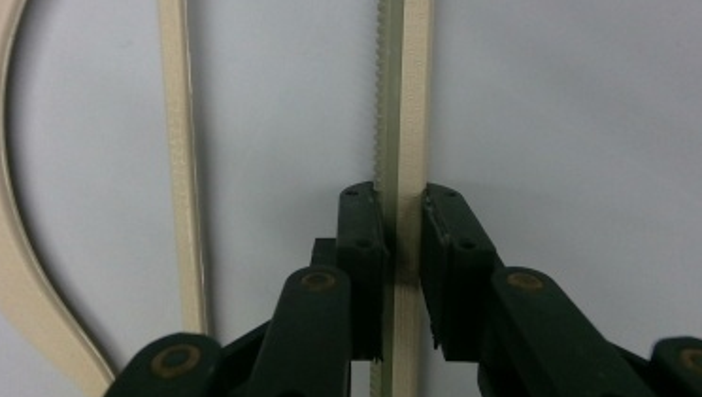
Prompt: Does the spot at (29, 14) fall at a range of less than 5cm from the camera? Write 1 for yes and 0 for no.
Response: 0

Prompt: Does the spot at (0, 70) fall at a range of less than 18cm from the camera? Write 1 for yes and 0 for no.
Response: 1

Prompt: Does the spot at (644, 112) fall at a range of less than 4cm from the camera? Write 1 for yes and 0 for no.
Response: 0

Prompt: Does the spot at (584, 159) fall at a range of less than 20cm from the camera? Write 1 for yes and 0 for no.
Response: 1

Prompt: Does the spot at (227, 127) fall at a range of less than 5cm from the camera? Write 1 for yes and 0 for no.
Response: 0

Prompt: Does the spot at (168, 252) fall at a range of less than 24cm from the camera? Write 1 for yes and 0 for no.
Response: 1

